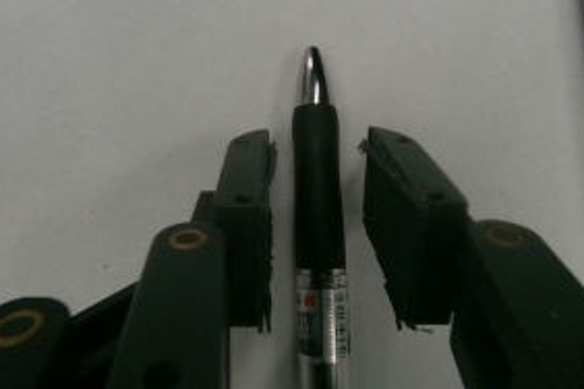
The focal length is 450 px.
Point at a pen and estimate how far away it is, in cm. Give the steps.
Position in the image: (322, 280)
Edge pixels: (295, 219), (343, 217)
Size in the image = √((343 − 295)² + (219 − 217)²) = 48 px
Actual size ≈ 1.1 cm
Depth = focal length × actual size ÷ size in the image = 450 × 1.1 ÷ 48 = 10.3 cm
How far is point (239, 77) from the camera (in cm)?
11.9
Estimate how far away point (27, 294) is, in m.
0.106
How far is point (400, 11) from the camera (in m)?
0.125
